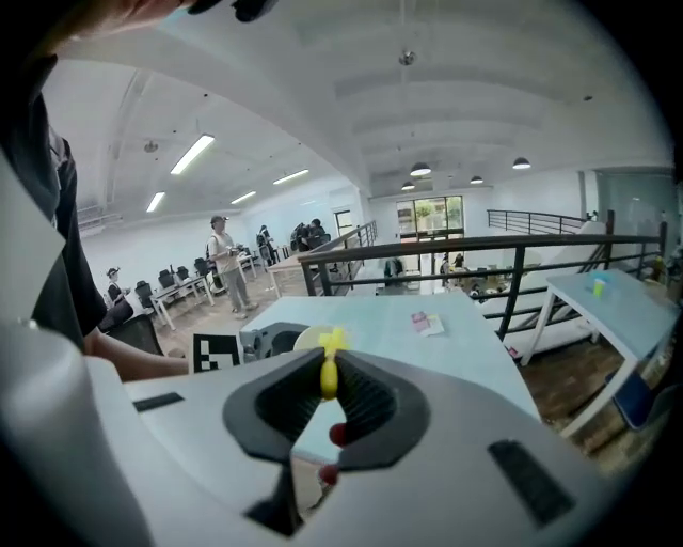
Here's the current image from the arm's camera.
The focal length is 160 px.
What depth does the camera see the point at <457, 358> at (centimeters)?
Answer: 40.6 cm.
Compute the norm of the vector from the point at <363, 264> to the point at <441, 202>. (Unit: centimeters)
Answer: 488.2 cm.
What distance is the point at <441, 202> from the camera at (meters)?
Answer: 5.481 m.
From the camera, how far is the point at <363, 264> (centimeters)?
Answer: 363.5 cm.
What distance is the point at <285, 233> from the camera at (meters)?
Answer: 5.921 m.
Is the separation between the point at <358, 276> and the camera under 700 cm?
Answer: Yes.
